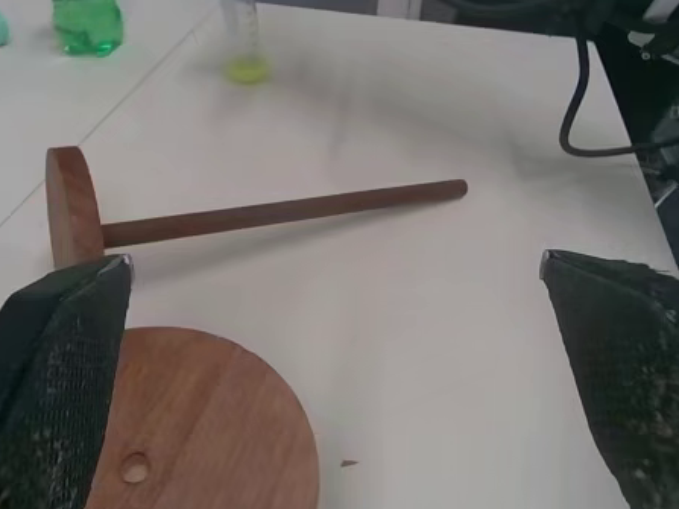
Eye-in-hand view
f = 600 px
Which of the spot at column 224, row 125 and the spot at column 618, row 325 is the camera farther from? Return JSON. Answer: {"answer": "spot at column 224, row 125"}
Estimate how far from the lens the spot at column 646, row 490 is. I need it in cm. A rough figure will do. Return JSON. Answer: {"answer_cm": 8}
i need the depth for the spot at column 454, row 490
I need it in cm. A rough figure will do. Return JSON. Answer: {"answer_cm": 25}
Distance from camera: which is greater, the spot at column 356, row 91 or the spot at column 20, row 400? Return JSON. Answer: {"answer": "spot at column 356, row 91"}
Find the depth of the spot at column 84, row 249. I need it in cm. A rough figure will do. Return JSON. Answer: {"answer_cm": 23}
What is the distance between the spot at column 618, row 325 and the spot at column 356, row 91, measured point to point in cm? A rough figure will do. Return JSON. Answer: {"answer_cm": 44}
